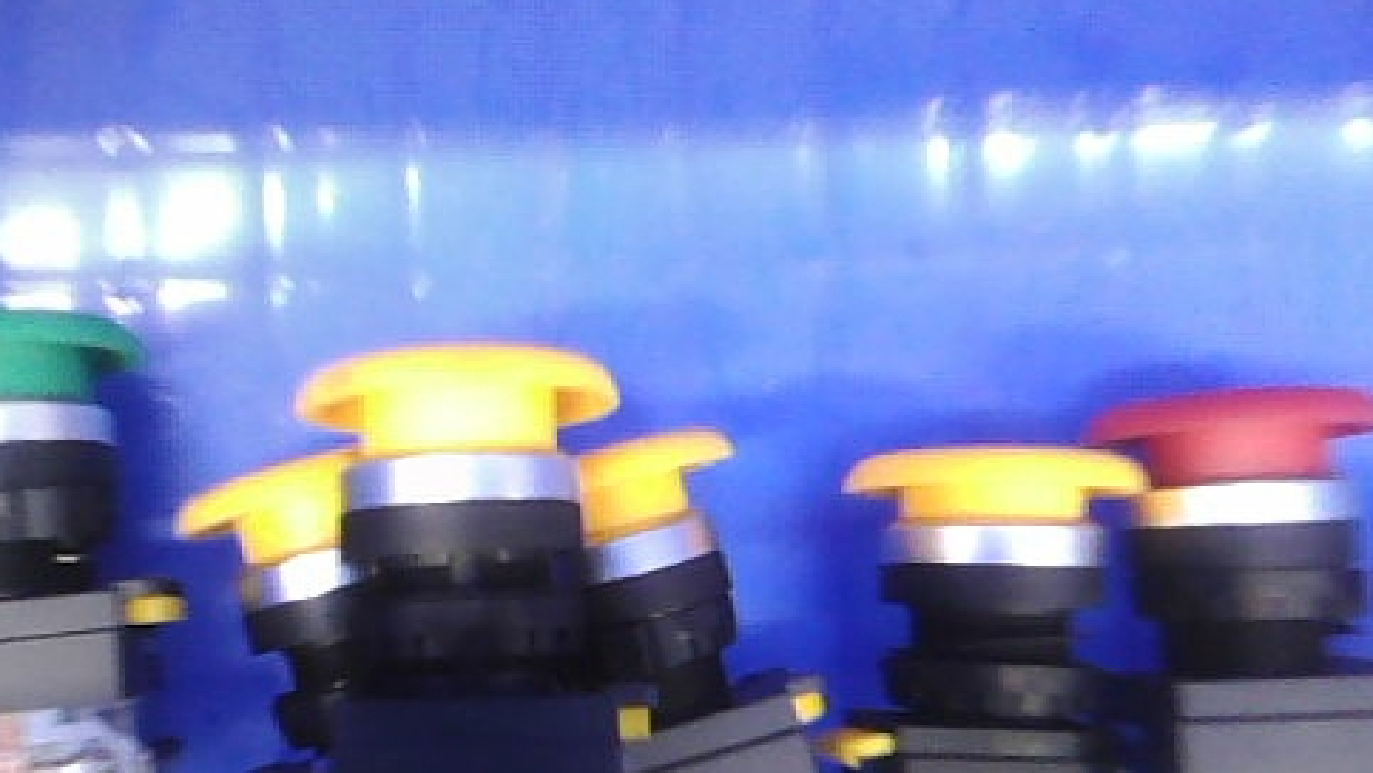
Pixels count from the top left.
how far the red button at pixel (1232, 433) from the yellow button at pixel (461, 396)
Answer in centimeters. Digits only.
10.4
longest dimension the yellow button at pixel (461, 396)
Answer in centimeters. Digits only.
3.7
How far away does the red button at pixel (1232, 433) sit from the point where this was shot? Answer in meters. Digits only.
0.184
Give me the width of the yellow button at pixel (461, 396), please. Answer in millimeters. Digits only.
11
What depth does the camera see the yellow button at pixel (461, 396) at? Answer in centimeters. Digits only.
15.4
